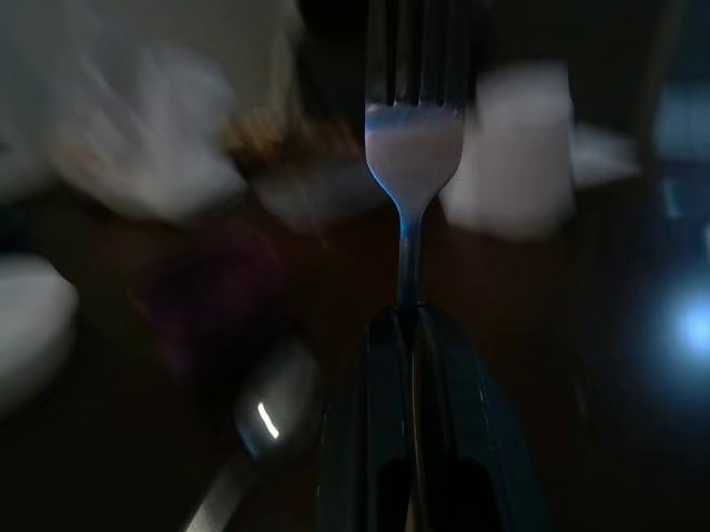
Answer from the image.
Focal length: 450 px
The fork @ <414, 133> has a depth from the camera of 105 mm.
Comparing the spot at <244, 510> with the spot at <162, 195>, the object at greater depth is the spot at <162, 195>.
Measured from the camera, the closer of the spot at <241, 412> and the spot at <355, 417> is the spot at <355, 417>.
